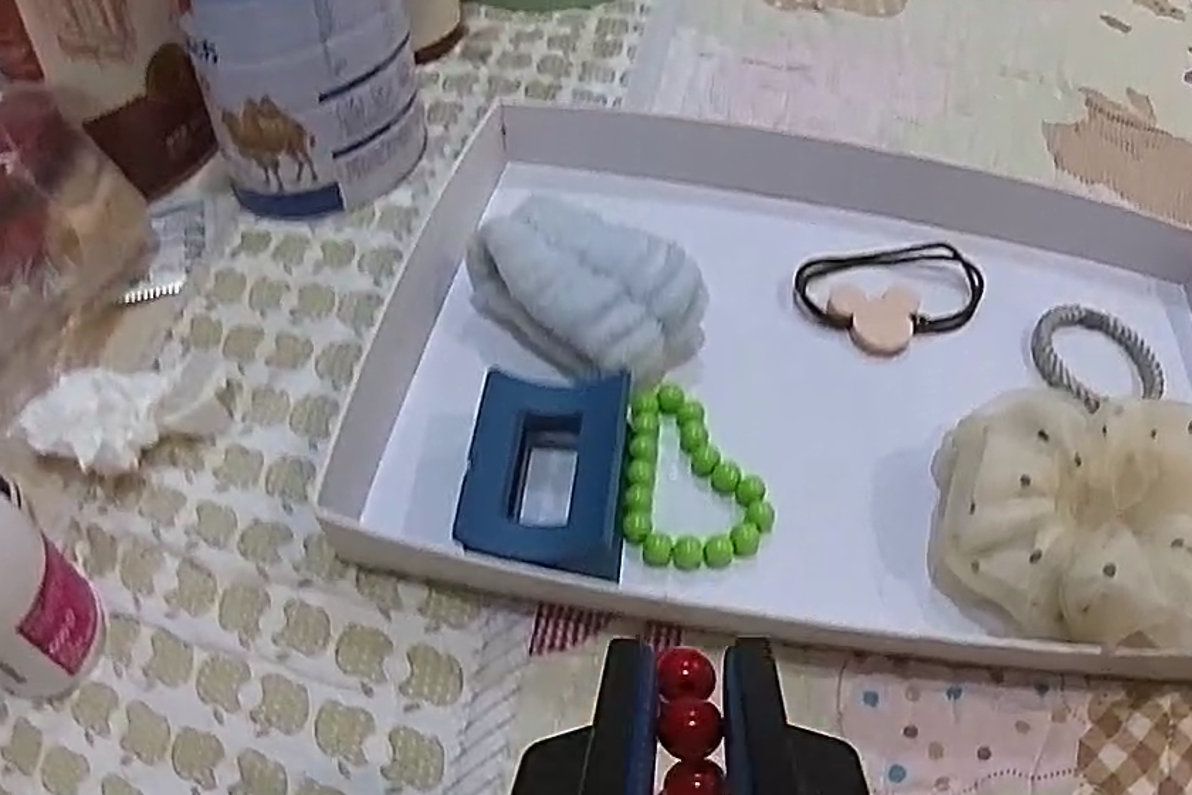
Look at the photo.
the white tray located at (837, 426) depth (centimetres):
31.0
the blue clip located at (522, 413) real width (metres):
0.047
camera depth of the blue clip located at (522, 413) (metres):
0.275
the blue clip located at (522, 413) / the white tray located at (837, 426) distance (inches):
4.4
